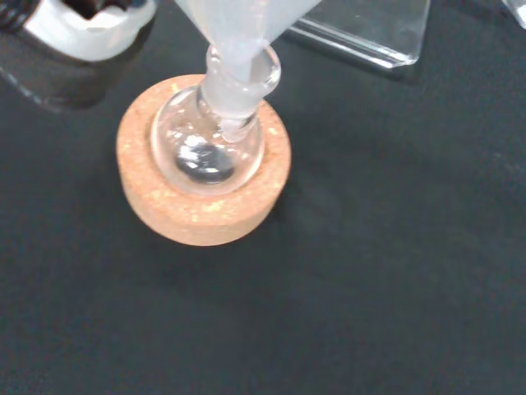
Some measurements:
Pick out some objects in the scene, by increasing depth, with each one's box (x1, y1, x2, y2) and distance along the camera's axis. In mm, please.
round-bottom glass flask: [151, 47, 281, 196]; 209 mm
clear plastic tray: [290, 0, 431, 69]; 311 mm

